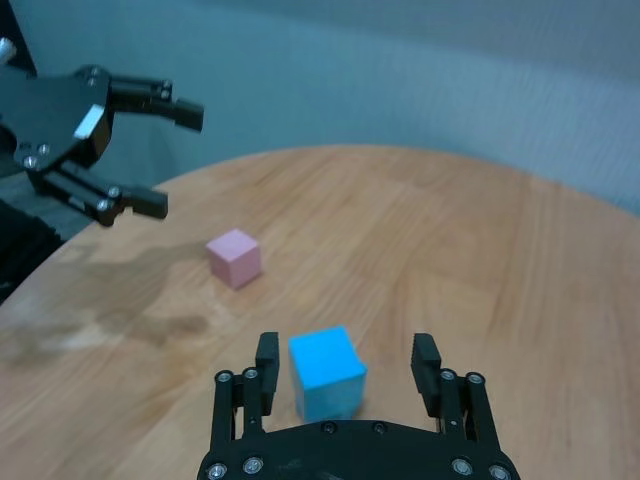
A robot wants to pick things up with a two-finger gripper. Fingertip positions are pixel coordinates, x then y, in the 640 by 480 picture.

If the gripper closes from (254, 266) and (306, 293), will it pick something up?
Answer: No

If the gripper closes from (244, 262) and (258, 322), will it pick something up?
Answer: No

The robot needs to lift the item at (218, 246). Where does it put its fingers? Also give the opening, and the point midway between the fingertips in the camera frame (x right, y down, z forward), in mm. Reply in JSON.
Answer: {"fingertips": [[200, 256], [265, 286]], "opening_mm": 67, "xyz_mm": [-71, 23, 317]}

